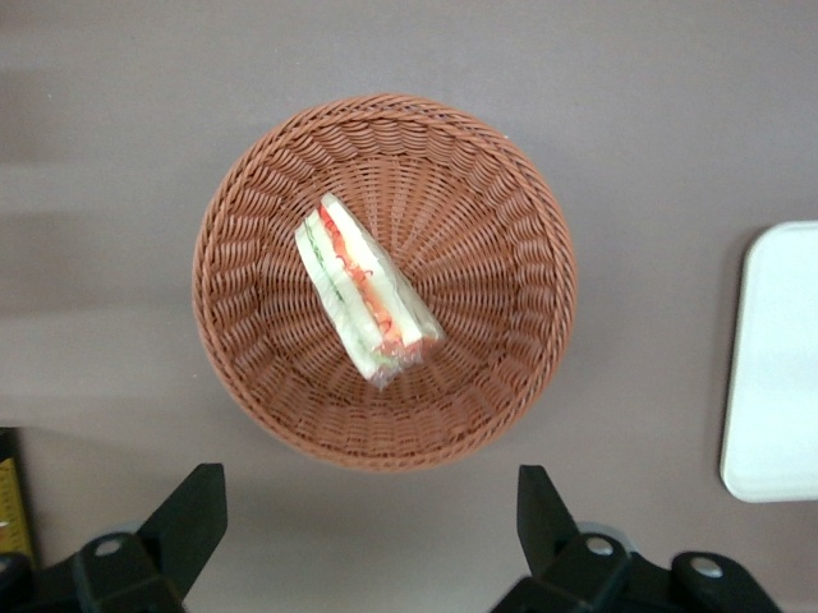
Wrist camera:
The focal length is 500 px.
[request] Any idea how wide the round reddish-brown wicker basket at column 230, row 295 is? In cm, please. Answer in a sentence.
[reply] The width across the round reddish-brown wicker basket at column 230, row 295 works out to 28.8 centimeters.
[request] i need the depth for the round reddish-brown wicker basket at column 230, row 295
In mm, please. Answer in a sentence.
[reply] The round reddish-brown wicker basket at column 230, row 295 has a depth from the camera of 396 millimeters.
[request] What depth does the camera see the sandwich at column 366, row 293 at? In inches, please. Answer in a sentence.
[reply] The estimated depth of the sandwich at column 366, row 293 from the camera is 13.0 inches.
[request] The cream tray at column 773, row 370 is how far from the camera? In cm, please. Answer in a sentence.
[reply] In this image, the depth of the cream tray at column 773, row 370 is roughly 45.3 centimeters.
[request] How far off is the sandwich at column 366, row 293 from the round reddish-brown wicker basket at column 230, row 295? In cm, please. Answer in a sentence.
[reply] The distance from the round reddish-brown wicker basket at column 230, row 295 to the sandwich at column 366, row 293 is 13.3 centimeters.
